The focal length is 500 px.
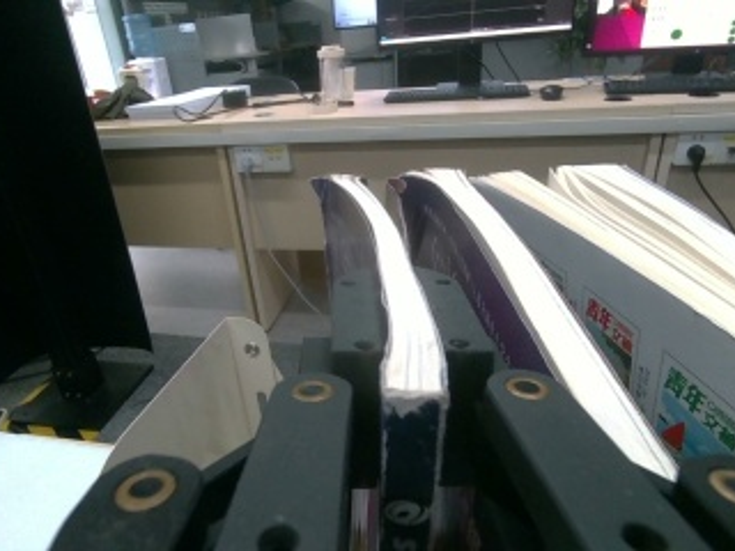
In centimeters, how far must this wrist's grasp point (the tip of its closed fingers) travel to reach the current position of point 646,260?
6.6

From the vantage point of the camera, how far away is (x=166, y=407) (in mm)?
233

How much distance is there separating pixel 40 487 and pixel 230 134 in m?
1.22

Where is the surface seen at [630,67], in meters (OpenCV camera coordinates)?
(0.970, -0.769, 1.878)

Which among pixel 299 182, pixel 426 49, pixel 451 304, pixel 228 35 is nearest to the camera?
pixel 451 304

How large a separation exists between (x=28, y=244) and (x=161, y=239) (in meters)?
0.47

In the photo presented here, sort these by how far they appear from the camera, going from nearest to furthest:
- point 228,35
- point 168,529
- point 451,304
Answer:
point 168,529 < point 451,304 < point 228,35

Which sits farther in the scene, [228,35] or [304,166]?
[228,35]

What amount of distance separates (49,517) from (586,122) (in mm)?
1311

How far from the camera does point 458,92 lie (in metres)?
1.56

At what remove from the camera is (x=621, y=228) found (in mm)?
143

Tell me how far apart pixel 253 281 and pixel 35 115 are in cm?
79.3

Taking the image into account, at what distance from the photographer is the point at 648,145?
4.196 feet

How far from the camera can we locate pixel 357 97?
1.70 metres

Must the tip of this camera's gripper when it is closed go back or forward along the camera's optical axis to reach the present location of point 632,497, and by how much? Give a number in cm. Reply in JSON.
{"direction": "back", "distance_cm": 6.1}

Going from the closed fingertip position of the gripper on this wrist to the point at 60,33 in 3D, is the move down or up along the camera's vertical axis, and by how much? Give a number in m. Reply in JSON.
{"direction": "up", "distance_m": 0.532}

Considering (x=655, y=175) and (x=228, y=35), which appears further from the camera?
(x=228, y=35)

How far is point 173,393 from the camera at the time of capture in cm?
23.8

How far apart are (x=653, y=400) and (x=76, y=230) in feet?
4.67

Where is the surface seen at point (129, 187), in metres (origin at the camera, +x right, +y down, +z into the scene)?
(-0.776, -0.288, 1.594)

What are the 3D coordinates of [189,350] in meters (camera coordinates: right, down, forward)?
(-0.616, 0.258, 1.698)

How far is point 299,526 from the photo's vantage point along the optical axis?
0.158ft

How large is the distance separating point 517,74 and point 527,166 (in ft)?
2.33

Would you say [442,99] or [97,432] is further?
[442,99]

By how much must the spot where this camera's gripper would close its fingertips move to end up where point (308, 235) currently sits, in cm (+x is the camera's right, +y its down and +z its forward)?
(-19.2, -13.5, 148.0)

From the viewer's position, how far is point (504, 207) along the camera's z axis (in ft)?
0.58

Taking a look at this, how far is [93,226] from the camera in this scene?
126.5 cm
